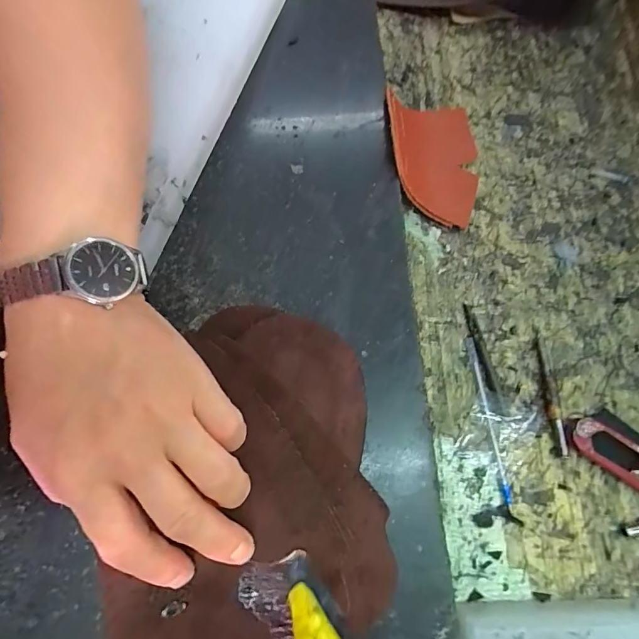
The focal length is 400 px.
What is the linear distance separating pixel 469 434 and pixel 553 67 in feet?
0.985

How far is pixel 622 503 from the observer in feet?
0.764

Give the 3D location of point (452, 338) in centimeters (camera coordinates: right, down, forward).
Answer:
(8.7, 1.3, 26.0)

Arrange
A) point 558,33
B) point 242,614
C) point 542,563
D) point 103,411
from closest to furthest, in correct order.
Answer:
1. point 103,411
2. point 242,614
3. point 542,563
4. point 558,33

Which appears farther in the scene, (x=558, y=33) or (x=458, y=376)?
(x=558, y=33)

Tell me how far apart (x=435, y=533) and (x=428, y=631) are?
43 millimetres

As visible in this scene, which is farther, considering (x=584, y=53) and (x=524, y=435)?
(x=584, y=53)

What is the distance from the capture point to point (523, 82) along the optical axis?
1.037 ft

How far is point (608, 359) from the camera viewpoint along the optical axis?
10.08 inches

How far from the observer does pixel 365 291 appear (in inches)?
9.39

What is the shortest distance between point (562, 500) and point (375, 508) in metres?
0.124

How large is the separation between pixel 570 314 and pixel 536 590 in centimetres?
16.6

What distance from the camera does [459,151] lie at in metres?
0.291

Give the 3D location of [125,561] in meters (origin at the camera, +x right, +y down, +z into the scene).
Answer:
(-0.078, 0.097, 0.160)

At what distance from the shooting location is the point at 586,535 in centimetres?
22.8

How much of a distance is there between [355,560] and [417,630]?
5.1cm

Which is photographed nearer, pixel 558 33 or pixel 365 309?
pixel 365 309

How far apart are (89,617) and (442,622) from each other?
170 mm

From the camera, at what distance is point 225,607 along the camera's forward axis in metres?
0.180

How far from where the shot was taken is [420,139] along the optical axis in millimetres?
288

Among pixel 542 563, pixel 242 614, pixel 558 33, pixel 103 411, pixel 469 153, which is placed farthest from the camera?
pixel 558 33

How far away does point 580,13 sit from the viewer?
1.120 ft

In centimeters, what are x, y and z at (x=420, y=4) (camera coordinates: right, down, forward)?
(8.5, -26.4, 33.4)
